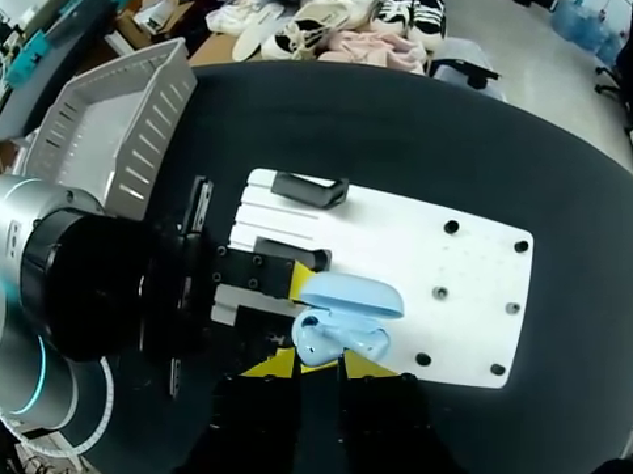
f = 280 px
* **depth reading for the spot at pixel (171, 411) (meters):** 0.24
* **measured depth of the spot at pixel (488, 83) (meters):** 0.83
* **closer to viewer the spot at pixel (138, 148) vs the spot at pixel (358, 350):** spot at pixel (358, 350)
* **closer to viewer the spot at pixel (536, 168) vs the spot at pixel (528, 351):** spot at pixel (528, 351)
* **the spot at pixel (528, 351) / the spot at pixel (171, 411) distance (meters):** 0.40
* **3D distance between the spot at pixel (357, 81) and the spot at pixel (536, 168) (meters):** 0.24
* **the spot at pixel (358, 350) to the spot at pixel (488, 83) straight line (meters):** 1.20
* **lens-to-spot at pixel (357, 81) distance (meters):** 0.29
